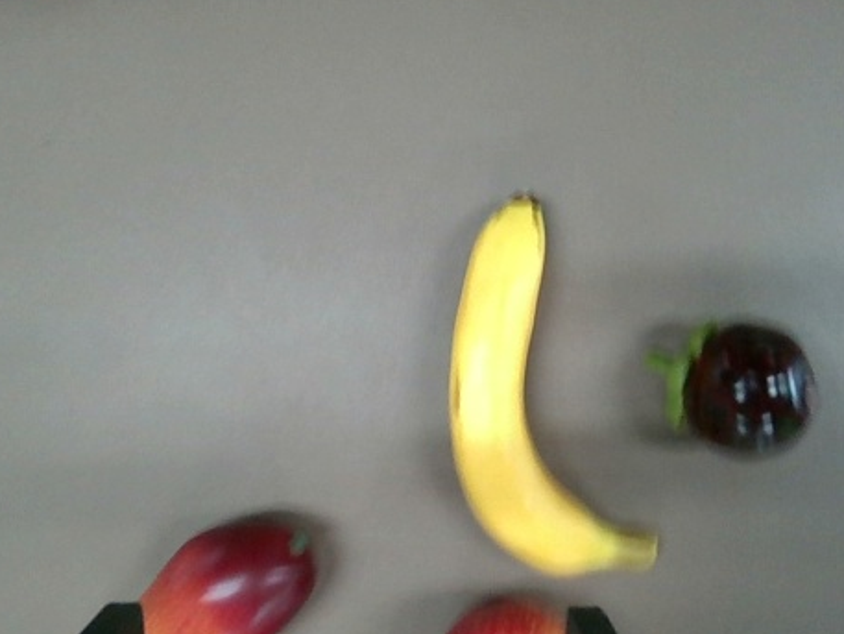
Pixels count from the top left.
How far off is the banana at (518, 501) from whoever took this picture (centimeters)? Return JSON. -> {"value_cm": 33.9}
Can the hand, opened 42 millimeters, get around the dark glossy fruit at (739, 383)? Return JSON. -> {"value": false}
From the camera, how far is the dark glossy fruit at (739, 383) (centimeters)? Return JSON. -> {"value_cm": 30.7}
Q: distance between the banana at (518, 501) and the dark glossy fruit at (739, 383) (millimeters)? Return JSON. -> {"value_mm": 111}
